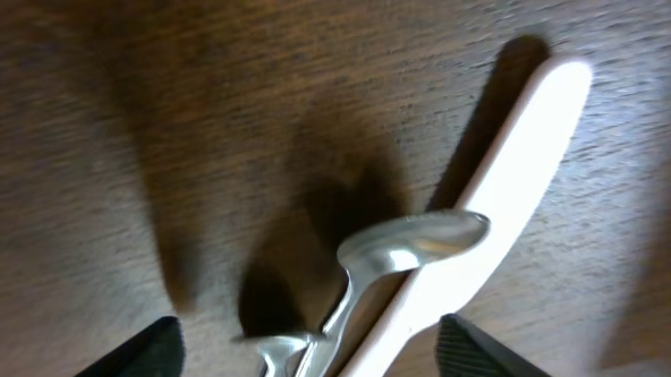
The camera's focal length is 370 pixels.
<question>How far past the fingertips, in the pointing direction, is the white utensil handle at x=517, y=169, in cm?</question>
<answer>about 1.0 cm</answer>
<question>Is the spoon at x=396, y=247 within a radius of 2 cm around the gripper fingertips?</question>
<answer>no</answer>
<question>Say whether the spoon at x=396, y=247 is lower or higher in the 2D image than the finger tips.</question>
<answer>higher</answer>
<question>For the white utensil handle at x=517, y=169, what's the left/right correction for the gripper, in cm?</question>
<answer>right 4.9 cm</answer>
